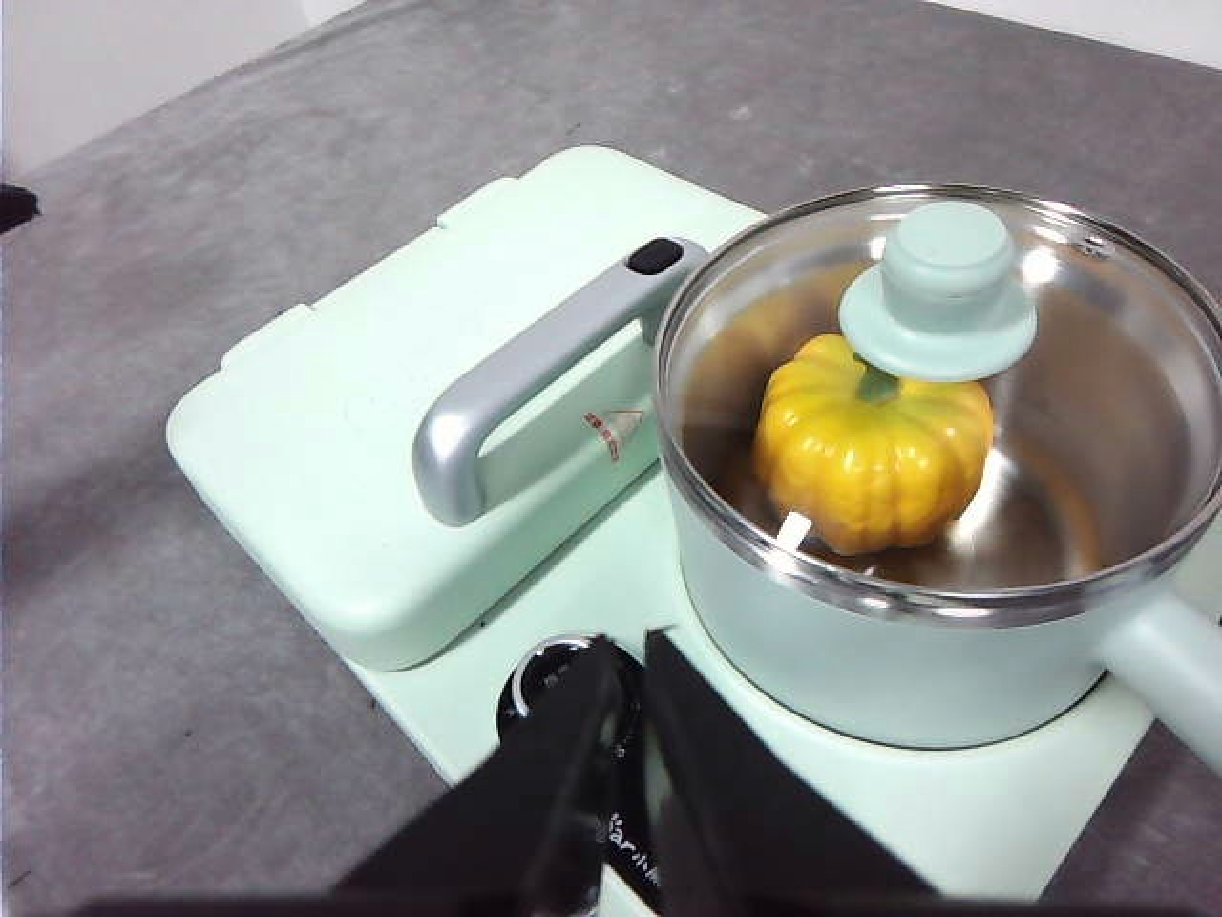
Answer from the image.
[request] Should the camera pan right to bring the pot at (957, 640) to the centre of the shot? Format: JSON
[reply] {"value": "yes"}
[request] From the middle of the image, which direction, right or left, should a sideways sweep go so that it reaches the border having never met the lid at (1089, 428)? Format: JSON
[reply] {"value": "left"}
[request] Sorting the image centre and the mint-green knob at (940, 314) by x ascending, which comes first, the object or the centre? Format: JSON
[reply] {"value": "the centre"}
